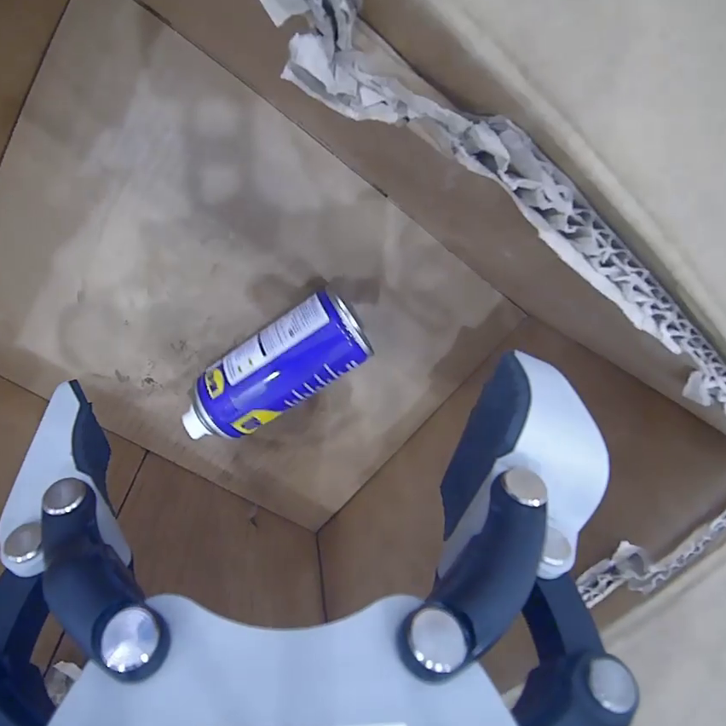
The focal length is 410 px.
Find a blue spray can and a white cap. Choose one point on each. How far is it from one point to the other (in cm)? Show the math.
Blue spray can: pixel (317, 341), depth ≈ 21.5 cm
White cap: pixel (192, 423), depth ≈ 24.3 cm
Offset in the image plane ≈ 8.7 cm
Depth offset = 24.3 - 21.5 = 2.8 cm
Distance = sqrt(offset in the image plane^2 + depth offset^2) = sqrt(8.7^2 + 2.8^2) = 9.1 cm
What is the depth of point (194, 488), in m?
0.29
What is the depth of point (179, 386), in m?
0.27
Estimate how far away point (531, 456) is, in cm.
8.3
